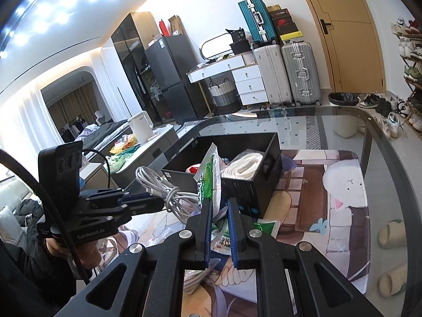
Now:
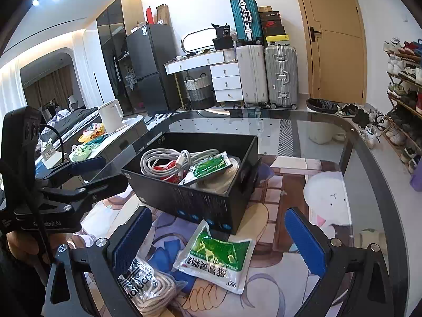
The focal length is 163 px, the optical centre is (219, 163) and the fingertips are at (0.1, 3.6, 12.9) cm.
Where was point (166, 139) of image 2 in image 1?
[199, 143]
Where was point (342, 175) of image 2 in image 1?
[360, 164]
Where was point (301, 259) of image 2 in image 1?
[321, 237]
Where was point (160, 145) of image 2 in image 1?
[193, 148]
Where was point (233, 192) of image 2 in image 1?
[257, 179]
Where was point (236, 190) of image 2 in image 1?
[261, 178]
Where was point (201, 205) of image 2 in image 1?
[233, 192]
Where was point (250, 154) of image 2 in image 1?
[271, 148]
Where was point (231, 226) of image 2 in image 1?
[258, 211]
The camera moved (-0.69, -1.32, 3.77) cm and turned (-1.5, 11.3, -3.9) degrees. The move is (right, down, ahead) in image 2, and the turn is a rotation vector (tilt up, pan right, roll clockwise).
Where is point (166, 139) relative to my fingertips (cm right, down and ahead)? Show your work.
Match in image 1: (199, 143)
Lens distortion: small
Without the rotation = (199, 143) rotated by (1.5, -11.3, 3.9) degrees = (167, 135)
Disparity in y = 135 - 139 = -4 px, too small to triangulate
Estimated depth ≈ 29.0 cm
Right of the camera ≈ -9.8 cm
Down from the camera ≈ -4.3 cm
Offset = (right, down, depth) - fingertips = (-9.8, -4.3, 29.0) - (0.1, 3.6, 12.9) = (-9.9, -7.9, 16.1) cm
Would closing now pinch that exact spot? no
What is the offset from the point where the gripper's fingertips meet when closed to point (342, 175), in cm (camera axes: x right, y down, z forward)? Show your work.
Match in image 1: (360, 164)
Lens distortion: too large to triangulate
Estimated depth ≈ 22.5 cm
Right of the camera ≈ 21.9 cm
Down from the camera ≈ 2.3 cm
Offset = (right, down, depth) - fingertips = (21.9, 2.3, 22.5) - (0.1, 3.6, 12.9) = (21.8, -1.3, 9.6) cm
Would closing now pinch that exact spot? no
